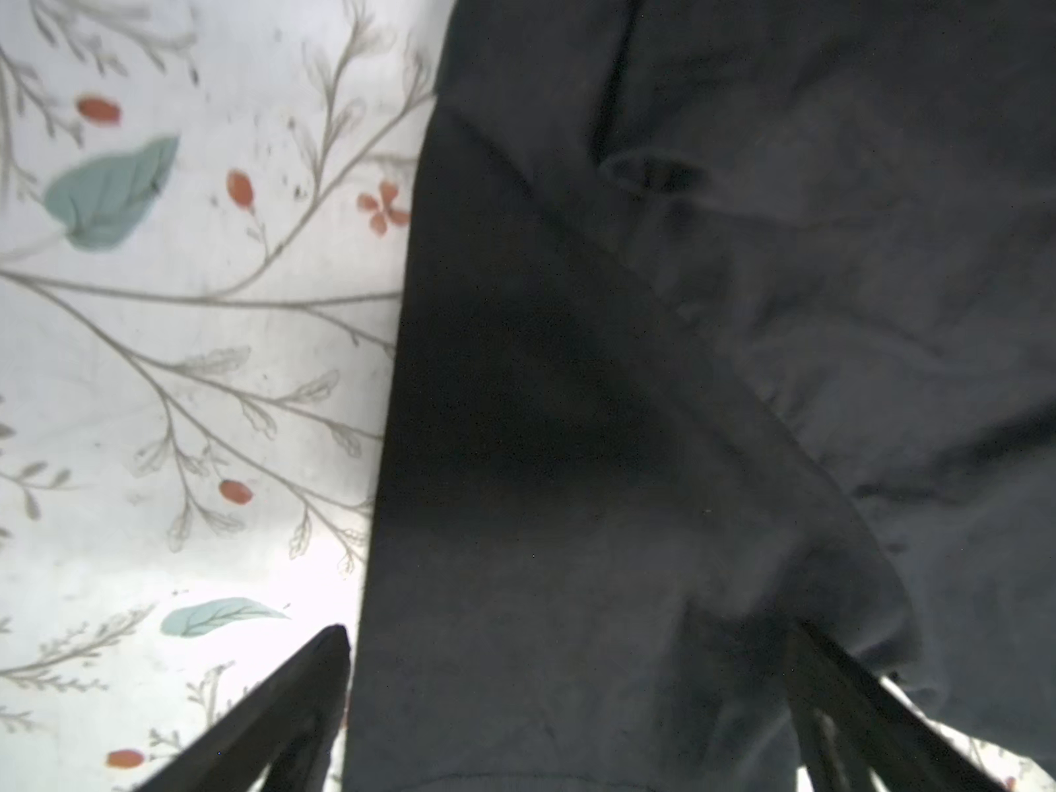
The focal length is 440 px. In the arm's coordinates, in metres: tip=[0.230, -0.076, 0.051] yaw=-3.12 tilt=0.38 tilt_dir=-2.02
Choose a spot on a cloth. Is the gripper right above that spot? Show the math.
Cloth: at (800, 367)
Going straight down, the gripper lands at: (536, 561)
Gap right in the picture ≈ 0.076 m
Gap up in the picture ≈ 0.054 m
Picture right, in the arm's axes = (cos(yaw), sin(yaw)) = (cos(-3.12), sin(-3.12)) = (-1.000, -0.022)
Picture up, in the arm's axes = (-sin(yaw), cos(yaw)) = (0.022, -1.000)
Move = gap right × picture right + gap up × picture up = 0.076 × (-1.000, -0.022) + 0.054 × (0.022, -1.000) = (-0.075, -0.056) m
New position = tip + move = (0.230, -0.076) + (-0.075, -0.056) = (0.155, -0.132) m
Distance to move = √((-0.075)² + (-0.056)²) = 0.094 m
Lined up (within 0.02 m)? 0.094 ≥ 0.02, so no
